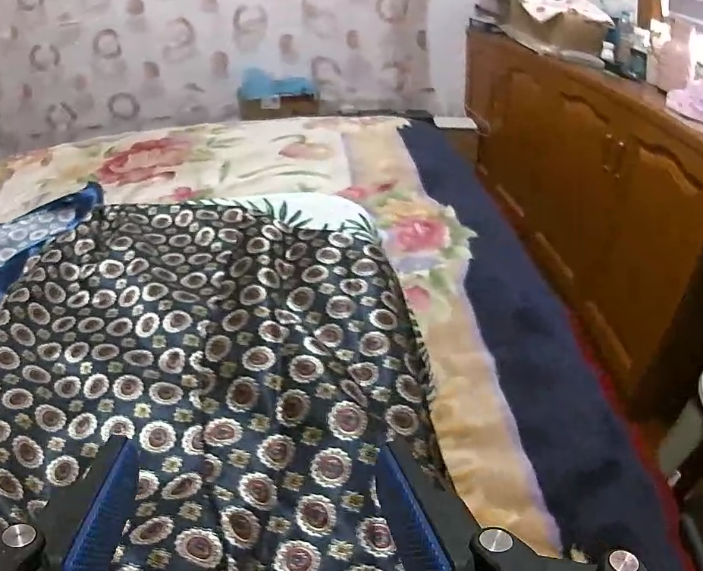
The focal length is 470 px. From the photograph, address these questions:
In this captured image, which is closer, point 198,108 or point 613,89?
point 613,89

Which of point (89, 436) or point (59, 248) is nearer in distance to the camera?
point (89, 436)

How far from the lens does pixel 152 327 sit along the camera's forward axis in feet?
0.725

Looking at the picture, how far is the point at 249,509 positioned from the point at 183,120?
2.109 m

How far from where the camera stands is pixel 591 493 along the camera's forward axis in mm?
419

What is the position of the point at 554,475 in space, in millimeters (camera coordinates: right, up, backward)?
(228, -196, -440)

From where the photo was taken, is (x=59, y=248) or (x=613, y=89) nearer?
(x=59, y=248)

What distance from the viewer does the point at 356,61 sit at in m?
1.927

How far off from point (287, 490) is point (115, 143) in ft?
4.649

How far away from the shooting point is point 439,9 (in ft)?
5.951

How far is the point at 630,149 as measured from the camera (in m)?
1.022

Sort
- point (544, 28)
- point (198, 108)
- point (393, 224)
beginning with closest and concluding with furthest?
point (393, 224) → point (544, 28) → point (198, 108)

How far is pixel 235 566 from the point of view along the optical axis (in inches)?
5.23

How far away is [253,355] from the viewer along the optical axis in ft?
0.659

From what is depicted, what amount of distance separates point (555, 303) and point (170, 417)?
0.655 metres

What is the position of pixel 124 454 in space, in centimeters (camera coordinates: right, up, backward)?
(-5.1, -3.9, -9.3)

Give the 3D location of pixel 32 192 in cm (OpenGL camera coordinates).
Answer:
(-82.1, 26.5, -100.0)

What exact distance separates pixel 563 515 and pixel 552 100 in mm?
1353

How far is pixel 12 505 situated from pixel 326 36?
2.089 m

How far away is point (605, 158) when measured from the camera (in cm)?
114.1

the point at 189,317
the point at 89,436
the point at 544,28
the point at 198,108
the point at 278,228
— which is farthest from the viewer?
the point at 198,108

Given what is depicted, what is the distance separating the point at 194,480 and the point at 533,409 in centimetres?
46.0

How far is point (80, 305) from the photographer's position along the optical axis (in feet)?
0.761
